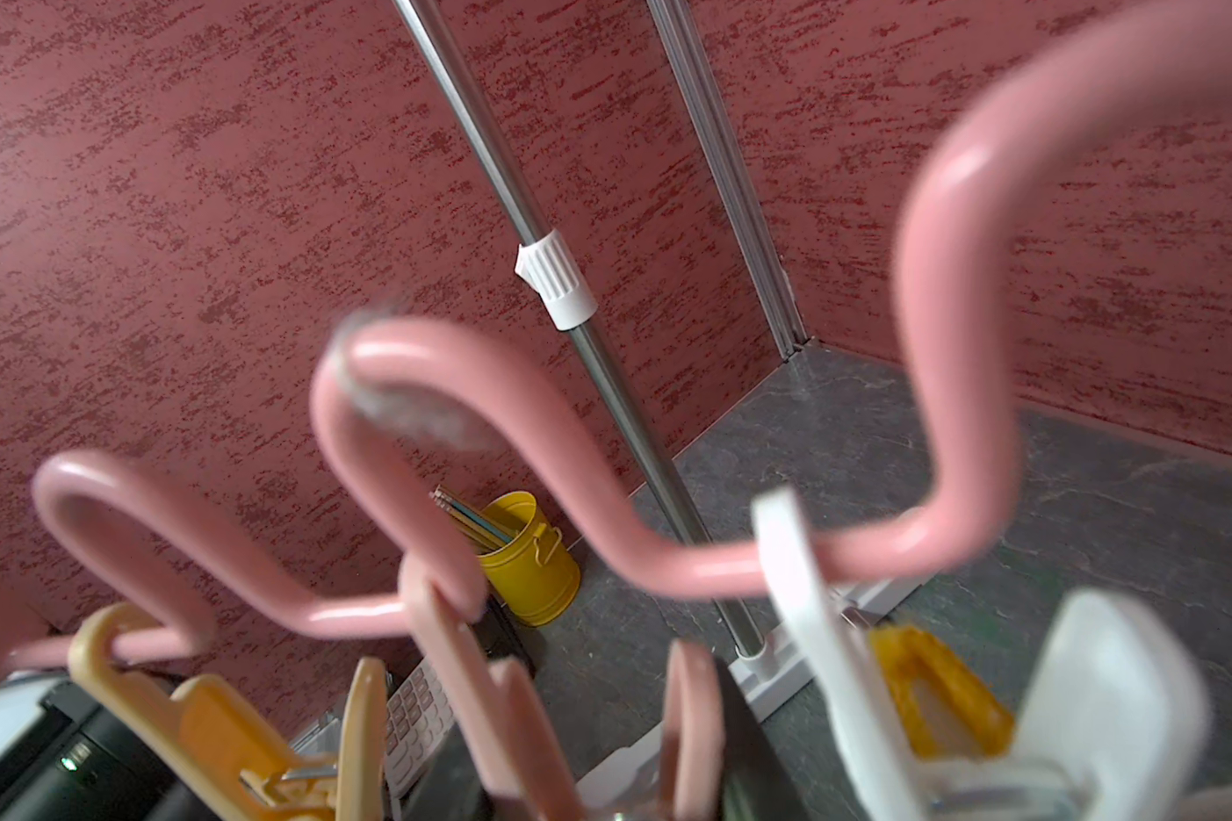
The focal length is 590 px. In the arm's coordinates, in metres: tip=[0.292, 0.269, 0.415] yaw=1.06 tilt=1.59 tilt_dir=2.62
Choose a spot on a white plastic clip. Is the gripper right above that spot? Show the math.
White plastic clip: at (550, 270)
Spot straight below the gripper: (611, 697)
Gap right in the image ≈ -0.036 m
Gap up in the image ≈ 0.252 m
Image right, in the arm's axes = (cos(yaw), sin(yaw)) = (cos(1.06), sin(1.06)) = (0.489, 0.872)
Image up, in the arm's axes = (-sin(yaw), cos(yaw)) = (-0.872, 0.489)
Move = gap right * image right + gap up * image up = -0.036 * (0.489, 0.872) + 0.252 * (-0.872, 0.489) = (-0.237, 0.092) m
Target = tip + move = (0.292, 0.269) + (-0.237, 0.092) = (0.055, 0.361) m
Length of the move = sqrt((-0.237)^2 + 0.092^2) = 0.254 m
Lined up (within 0.02 m)? 0.254 >= 0.02, so no
